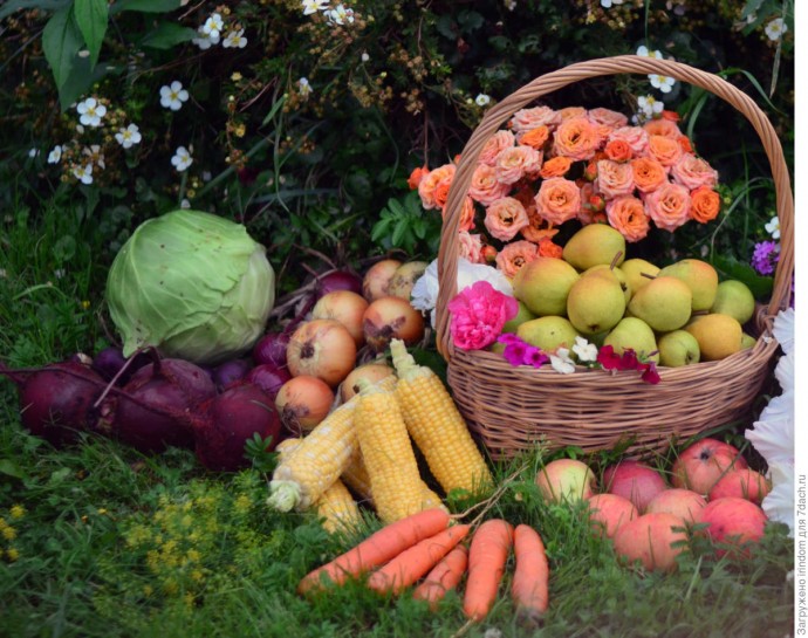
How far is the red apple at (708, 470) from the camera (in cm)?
268.9
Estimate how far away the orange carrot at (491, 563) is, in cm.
230.8
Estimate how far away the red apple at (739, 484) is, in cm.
253.3
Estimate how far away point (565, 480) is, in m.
2.598
